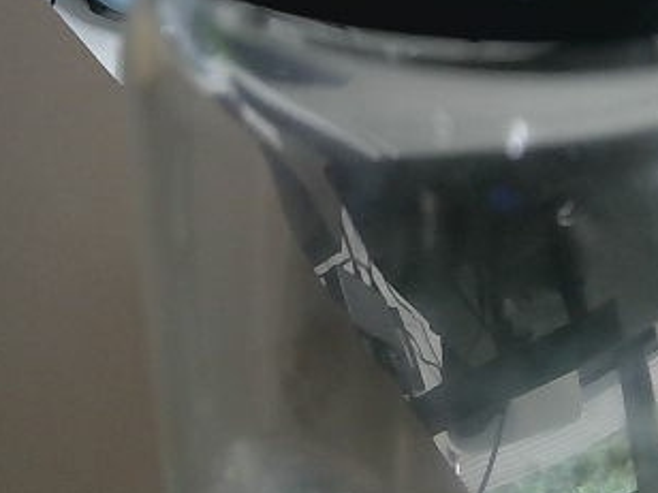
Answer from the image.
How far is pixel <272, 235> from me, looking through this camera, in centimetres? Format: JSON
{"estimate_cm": 31.0}
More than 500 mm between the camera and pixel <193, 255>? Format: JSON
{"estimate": false}
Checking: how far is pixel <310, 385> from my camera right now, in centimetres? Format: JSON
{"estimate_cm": 29.4}
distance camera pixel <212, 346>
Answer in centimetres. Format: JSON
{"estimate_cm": 31.9}
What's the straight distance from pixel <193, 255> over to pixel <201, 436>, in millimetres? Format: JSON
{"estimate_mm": 59}
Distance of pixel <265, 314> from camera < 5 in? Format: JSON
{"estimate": false}
